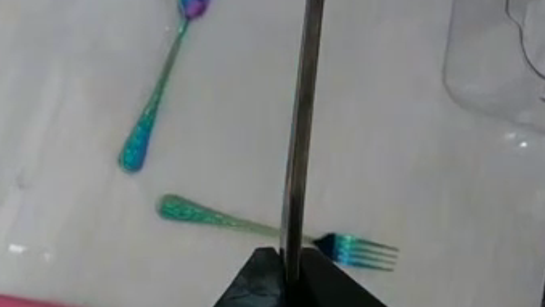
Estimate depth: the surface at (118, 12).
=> Approximately 16.5 in.
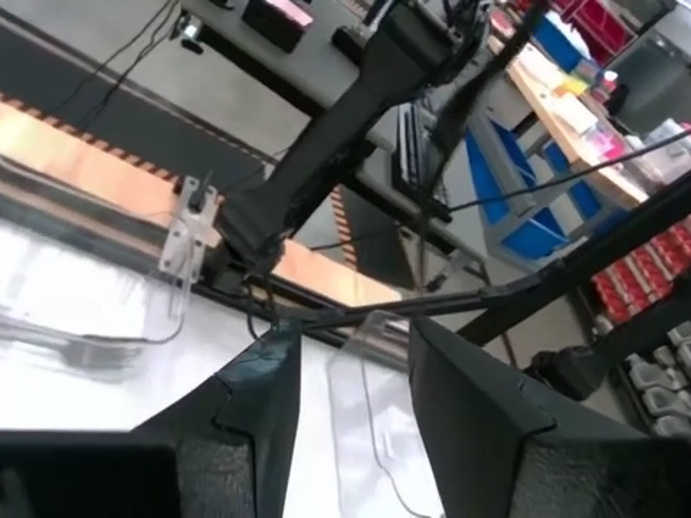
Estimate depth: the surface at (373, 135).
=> Approximately 35.4 in.
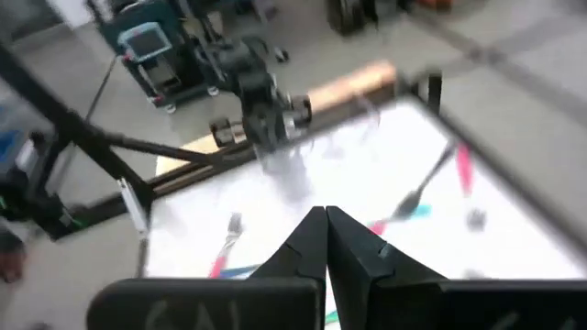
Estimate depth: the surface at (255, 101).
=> Approximately 20.6 in.
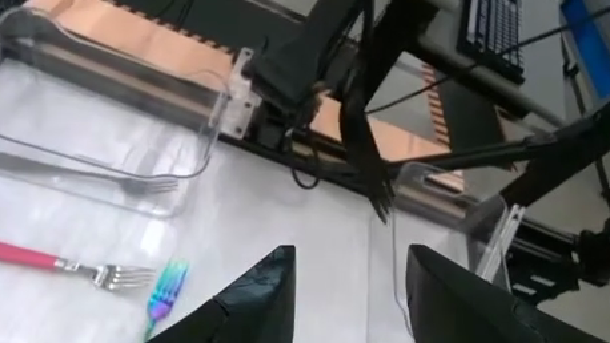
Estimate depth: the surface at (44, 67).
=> Approximately 22.2 in.
